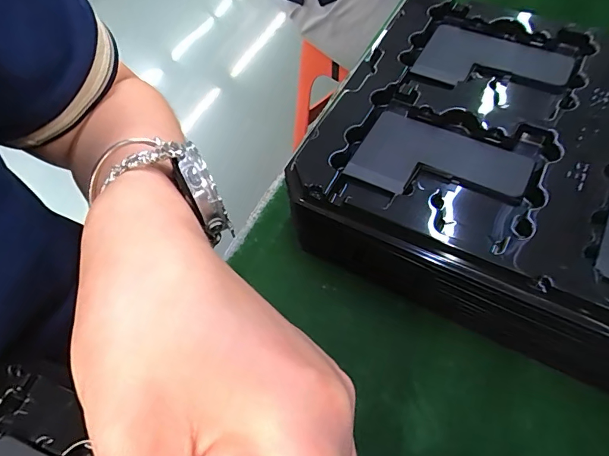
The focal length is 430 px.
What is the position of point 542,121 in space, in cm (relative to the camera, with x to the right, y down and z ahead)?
(14.3, -6.4, 25.6)

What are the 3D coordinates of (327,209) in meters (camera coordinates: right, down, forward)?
(0.013, -0.011, 0.240)

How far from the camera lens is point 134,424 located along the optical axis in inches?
4.00

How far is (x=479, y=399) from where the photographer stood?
0.239 metres

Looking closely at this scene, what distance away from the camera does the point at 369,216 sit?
0.755 feet

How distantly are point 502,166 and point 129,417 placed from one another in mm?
227

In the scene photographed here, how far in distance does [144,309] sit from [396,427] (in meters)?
0.176

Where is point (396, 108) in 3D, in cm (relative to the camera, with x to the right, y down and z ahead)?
(6.0, -7.8, 27.8)

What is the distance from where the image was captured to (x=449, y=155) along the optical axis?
25.2 cm

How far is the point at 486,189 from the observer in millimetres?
241

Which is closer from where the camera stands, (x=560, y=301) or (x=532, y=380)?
(x=560, y=301)

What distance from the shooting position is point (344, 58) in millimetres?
794

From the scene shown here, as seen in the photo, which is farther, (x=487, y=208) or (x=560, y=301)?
(x=487, y=208)

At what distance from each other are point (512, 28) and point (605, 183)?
141mm

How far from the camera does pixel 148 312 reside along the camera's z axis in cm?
11.3

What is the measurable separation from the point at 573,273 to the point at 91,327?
0.673 feet

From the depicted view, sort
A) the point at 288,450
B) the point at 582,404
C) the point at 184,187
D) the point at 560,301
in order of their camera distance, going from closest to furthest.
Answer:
the point at 288,450, the point at 184,187, the point at 560,301, the point at 582,404

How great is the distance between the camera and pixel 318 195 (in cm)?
24.1

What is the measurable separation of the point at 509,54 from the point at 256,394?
11.63 inches

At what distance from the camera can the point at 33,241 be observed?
0.778ft

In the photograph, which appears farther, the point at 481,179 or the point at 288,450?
the point at 481,179

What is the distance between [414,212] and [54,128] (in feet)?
0.699

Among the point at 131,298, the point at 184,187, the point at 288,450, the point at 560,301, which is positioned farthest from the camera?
the point at 560,301
